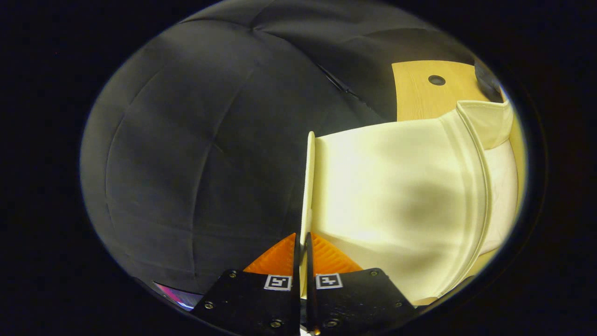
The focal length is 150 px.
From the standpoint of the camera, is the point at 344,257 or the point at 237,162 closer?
the point at 344,257

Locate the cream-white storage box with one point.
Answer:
(396, 195)

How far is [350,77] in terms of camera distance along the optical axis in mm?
538

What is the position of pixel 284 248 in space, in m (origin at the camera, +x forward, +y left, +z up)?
(0.117, 0.016, -0.080)

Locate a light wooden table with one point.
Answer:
(419, 93)

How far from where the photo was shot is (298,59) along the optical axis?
43.7 centimetres

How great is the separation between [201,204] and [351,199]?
0.400m

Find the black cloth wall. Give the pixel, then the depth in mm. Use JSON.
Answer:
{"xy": [196, 140], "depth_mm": 325}

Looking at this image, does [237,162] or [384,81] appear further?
[384,81]

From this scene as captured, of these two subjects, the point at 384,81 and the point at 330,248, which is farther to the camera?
the point at 384,81

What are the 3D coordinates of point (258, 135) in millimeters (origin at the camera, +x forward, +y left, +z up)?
(425, 132, 118)

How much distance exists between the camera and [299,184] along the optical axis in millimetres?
528

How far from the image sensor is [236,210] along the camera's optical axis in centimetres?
41.2

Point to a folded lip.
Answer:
(487, 121)

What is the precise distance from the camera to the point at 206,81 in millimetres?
295

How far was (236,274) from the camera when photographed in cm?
6.4

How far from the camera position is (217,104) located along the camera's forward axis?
338 mm

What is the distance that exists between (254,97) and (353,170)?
397 mm

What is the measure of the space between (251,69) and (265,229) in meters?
0.623

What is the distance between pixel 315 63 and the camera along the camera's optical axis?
0.490 metres

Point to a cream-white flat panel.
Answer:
[308, 186]

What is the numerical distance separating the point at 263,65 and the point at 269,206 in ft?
1.829
